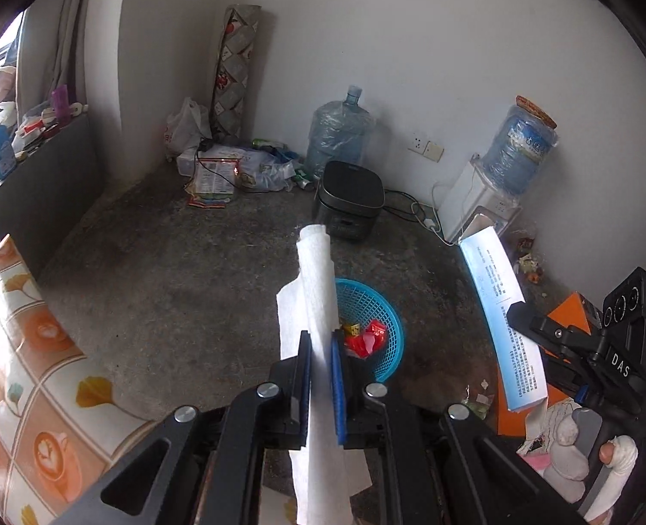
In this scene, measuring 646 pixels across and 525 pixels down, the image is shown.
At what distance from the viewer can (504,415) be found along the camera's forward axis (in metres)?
0.635

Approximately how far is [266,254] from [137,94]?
34.27 inches

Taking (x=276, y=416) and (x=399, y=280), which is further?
(x=399, y=280)

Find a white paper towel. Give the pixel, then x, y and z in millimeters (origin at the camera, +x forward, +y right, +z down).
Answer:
(316, 288), at (116, -3, 12)

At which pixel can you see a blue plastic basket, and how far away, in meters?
(387, 318), 0.583 meters

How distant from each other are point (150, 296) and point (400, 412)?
2.620 ft

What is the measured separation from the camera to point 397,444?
2.00 inches

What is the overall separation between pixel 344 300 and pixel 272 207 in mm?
558

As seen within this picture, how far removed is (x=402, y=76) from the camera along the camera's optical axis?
940 mm

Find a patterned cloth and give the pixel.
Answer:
(24, 353)

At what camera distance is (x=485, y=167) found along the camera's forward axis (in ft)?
3.241

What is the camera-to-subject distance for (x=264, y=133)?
1287 mm

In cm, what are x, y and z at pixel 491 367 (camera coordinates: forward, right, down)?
(79.6, 64.3, 38.7)

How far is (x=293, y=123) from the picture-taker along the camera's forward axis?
1224 mm

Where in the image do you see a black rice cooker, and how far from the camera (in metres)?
(348,200), 0.851 metres

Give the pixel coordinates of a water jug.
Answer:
(337, 131)

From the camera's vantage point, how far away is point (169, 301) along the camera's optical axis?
0.670 meters

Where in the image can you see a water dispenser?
(475, 202)

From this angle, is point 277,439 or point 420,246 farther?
point 420,246

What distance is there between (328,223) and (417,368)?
57.1cm

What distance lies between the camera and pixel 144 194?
0.907 meters

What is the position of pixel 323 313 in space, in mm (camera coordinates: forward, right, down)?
(109, 0, 21)

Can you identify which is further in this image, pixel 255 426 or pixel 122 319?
pixel 122 319
